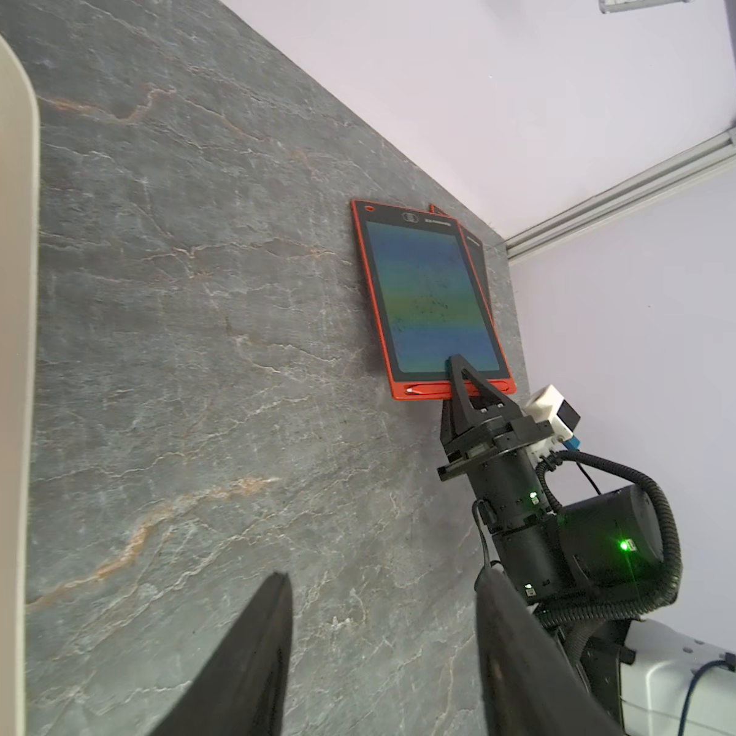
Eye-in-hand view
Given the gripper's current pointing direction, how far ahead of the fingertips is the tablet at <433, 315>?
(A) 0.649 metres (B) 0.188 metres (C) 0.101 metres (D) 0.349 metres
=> (D)
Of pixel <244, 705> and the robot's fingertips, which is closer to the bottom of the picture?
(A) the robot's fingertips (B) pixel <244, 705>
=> (B)
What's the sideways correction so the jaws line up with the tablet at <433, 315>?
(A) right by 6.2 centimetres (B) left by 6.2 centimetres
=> (A)
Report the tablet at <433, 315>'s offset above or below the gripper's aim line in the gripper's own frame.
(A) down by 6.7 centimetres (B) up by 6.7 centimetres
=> (A)
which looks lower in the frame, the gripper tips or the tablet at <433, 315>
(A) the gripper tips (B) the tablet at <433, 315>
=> (A)
